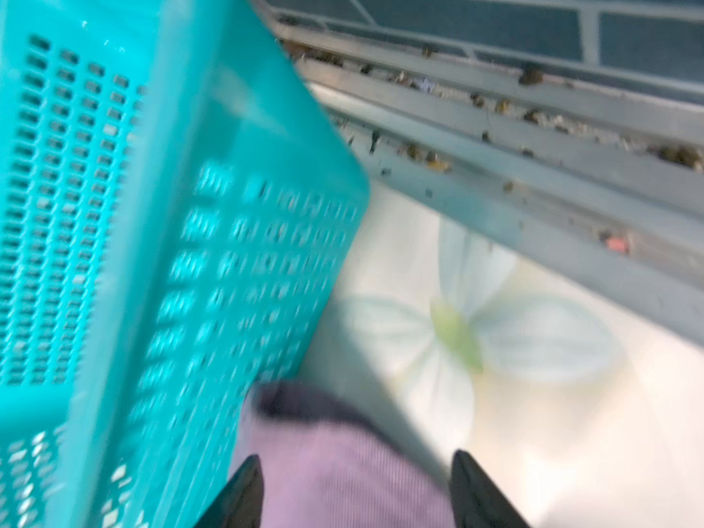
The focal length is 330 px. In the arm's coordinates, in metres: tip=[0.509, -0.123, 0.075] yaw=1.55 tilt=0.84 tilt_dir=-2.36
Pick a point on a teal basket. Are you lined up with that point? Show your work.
Teal basket: pixel (244, 214)
Going straight down, the gripper lands at: (432, 418)
Error right in the picture ≈ -0.018 m
Error up in the picture ≈ 0.068 m
Picture right, in the arm's axes = (cos(yaw), sin(yaw)) = (cos(1.55), sin(1.55)) = (0.021, 1.000)
Picture up, in the arm's axes = (-sin(yaw), cos(yaw)) = (-1.000, 0.021)
Move = error right · picture right + error up · picture up = -0.018 · (0.021, 1.000) + 0.068 · (-1.000, 0.021) = (-0.068, -0.017) m
Target = tip + move = (0.509, -0.123) + (-0.068, -0.017) = (0.441, -0.140) m
Distance to move = √((-0.068)² + (-0.017)²) = 0.070 m
Lined up (within 0.02 m)? 0.070 ≥ 0.02, so no
